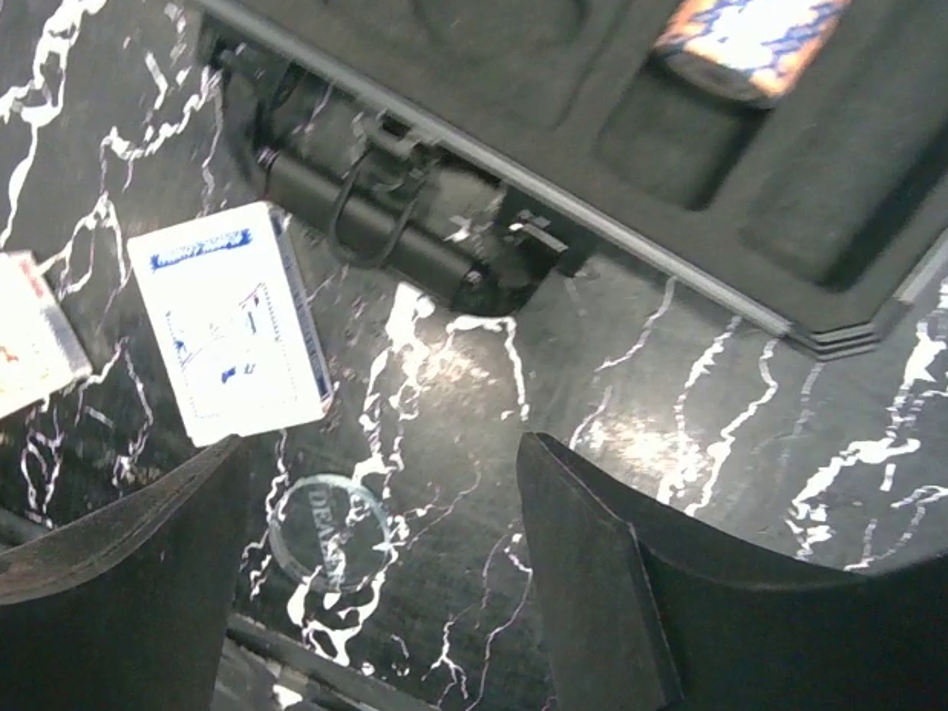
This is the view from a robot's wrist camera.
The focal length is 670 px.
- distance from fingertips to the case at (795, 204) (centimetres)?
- 17.3 centimetres.
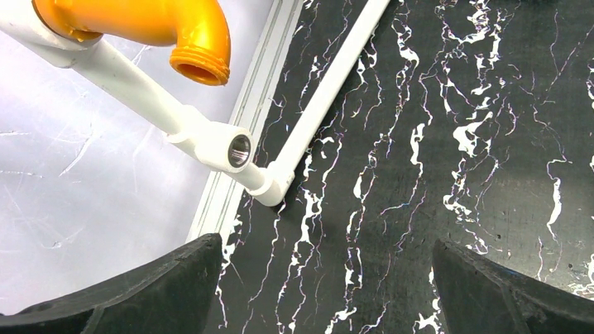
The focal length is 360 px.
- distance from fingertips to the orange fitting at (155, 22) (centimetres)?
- 10.5 centimetres.
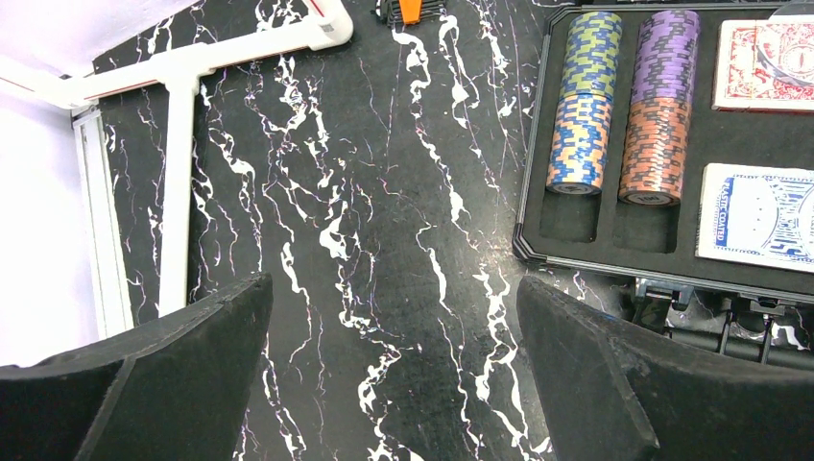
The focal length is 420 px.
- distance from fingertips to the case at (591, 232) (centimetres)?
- 21.7 centimetres.
